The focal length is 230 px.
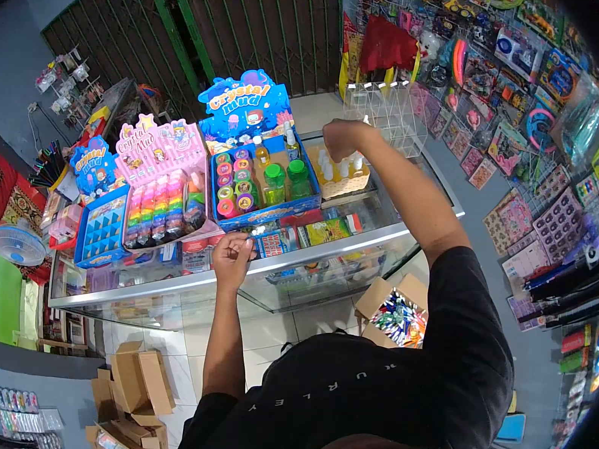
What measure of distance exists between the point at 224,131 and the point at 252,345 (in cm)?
126.0

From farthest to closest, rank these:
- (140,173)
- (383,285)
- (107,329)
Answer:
(107,329) > (383,285) > (140,173)

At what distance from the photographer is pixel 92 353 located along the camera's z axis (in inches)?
48.11

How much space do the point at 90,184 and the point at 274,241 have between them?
681 millimetres

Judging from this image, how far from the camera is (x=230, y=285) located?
445mm

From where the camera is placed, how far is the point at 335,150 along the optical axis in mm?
457

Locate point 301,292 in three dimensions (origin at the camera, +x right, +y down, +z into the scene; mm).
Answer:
(20, 462, 1538)

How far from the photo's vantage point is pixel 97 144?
49.3 cm

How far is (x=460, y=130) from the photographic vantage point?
43.57 inches

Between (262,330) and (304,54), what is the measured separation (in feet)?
8.19

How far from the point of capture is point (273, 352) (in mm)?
1284

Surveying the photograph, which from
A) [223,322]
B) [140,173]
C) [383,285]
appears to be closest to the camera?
[223,322]

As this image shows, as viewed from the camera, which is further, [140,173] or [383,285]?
[383,285]

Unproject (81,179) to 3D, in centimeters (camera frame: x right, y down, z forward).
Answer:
(-74.0, -16.4, 52.5)

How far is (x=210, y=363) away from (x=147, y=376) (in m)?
1.21

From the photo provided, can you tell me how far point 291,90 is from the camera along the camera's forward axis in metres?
2.32

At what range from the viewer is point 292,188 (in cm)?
57.1

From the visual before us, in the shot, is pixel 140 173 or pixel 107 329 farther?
pixel 107 329

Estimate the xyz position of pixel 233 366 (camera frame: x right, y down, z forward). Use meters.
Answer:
(-0.123, 0.277, 0.380)

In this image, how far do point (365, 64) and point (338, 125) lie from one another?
1.83 m

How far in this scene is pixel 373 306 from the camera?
0.89 metres

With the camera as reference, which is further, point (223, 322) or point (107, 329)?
point (107, 329)

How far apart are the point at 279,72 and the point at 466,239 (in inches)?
94.84
